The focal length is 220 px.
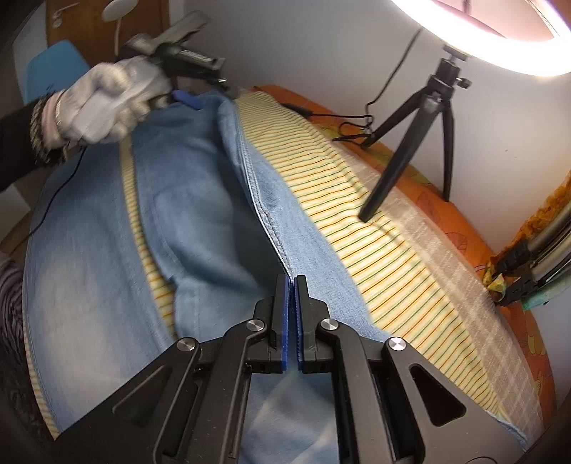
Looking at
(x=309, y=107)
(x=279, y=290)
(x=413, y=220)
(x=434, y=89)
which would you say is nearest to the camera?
(x=279, y=290)

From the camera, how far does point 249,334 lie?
0.229ft

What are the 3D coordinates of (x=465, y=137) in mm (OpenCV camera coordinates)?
(259, -129, 230)

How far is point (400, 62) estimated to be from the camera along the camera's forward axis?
227 mm

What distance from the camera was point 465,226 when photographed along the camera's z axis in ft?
0.875

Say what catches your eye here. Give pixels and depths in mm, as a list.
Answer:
- pants (200,228): 206 mm
- tripod (410,143): 202 mm

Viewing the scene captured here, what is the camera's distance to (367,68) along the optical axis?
27.8 centimetres

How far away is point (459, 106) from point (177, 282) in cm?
40.8

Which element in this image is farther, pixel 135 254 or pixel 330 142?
pixel 330 142

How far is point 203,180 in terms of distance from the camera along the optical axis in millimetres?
229

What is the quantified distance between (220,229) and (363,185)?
190mm

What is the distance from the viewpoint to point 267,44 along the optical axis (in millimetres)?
411

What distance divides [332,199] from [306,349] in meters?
0.216

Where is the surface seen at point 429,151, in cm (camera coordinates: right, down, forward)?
(22.9, -12.2, 29.8)

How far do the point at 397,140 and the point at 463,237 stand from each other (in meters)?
0.200

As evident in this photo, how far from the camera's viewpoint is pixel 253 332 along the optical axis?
71 millimetres

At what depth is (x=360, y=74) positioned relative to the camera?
0.967ft

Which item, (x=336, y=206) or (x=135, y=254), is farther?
(x=336, y=206)
